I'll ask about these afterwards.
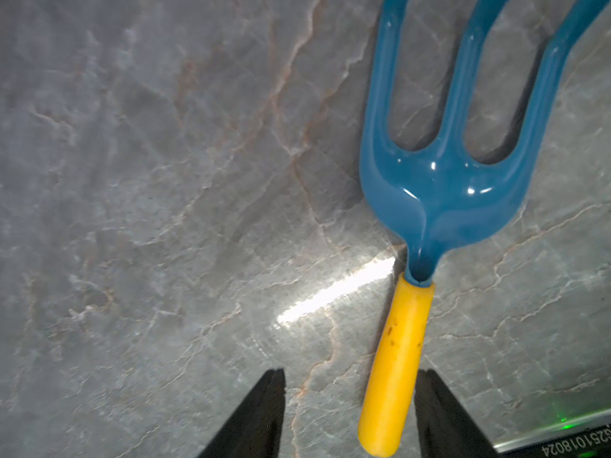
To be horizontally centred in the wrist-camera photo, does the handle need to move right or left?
Left
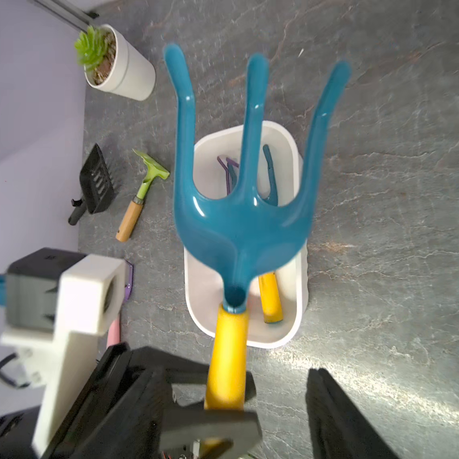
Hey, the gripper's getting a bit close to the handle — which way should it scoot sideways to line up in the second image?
Left
